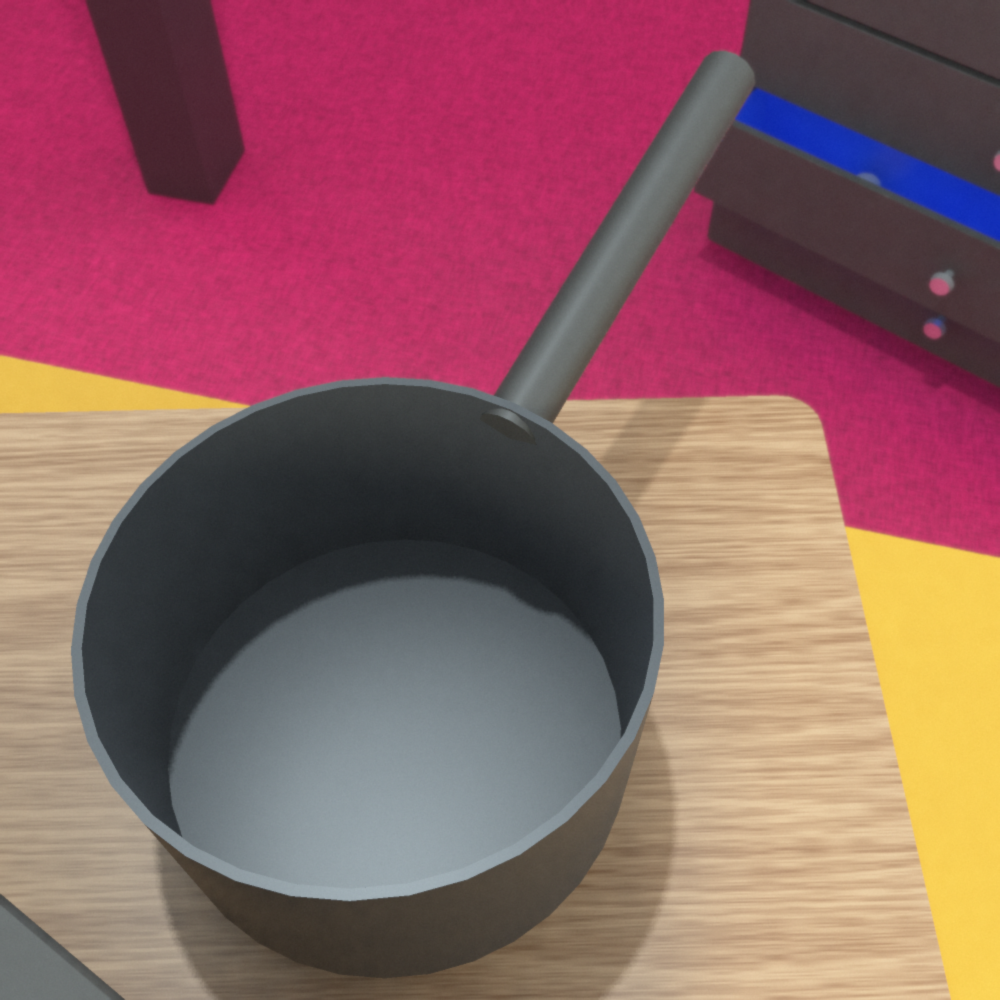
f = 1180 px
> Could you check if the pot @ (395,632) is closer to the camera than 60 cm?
Yes.
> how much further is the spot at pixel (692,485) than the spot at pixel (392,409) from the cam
About 8.2 cm.
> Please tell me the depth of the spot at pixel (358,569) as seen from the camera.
The depth is 45.4 cm.
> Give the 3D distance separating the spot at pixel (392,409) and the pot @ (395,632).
About 8.9 cm apart.
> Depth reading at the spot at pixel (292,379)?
160.9 cm, roughly.
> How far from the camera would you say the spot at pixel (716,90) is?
Maybe 43.0 cm.
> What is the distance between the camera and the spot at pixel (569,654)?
Approximately 43.2 cm.
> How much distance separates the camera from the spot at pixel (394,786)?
Approximately 40.5 cm.
